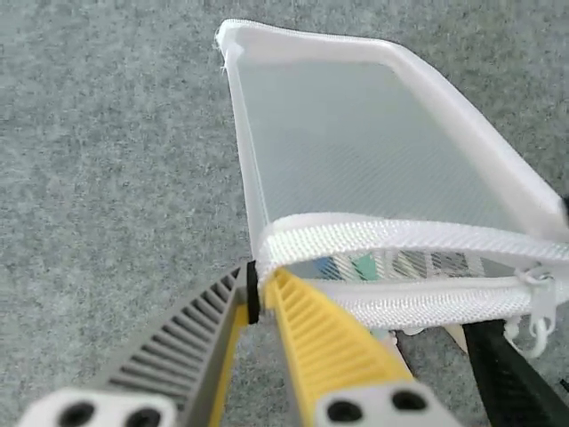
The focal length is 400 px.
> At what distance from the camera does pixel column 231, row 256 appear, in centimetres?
27.7 cm
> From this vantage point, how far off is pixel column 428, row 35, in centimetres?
28.4 cm
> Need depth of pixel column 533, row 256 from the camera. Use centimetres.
12.7 cm
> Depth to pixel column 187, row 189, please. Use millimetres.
272 mm
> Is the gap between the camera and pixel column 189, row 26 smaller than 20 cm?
No
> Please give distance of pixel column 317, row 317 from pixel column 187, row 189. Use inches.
7.5 in
